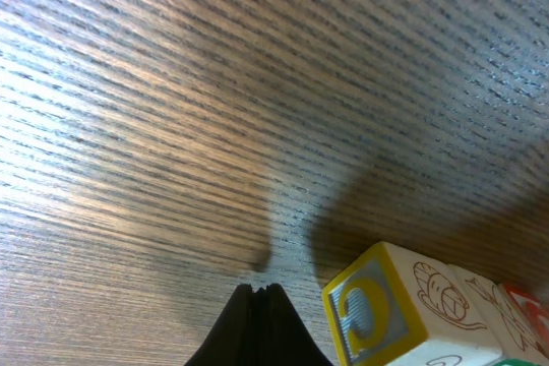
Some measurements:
<question>left/right + up/down from the tool axis to the brown drawing @ (x=441, y=298)
(A) 4.9 centimeters to the right, 0.6 centimeters up (B) 4.9 centimeters to the left, 0.6 centimeters up</question>
<answer>A</answer>
<question>From the jaws, how far left or right is the yellow-marked cube @ (x=406, y=320)?
(A) 3.5 centimeters to the right (B) 3.5 centimeters to the left</question>
<answer>A</answer>
<question>What's the distance from my viewpoint to the yellow-marked cube @ (x=406, y=320)?
(A) 2.1 centimeters (B) 4.1 centimeters (C) 7.9 centimeters</question>
<answer>C</answer>
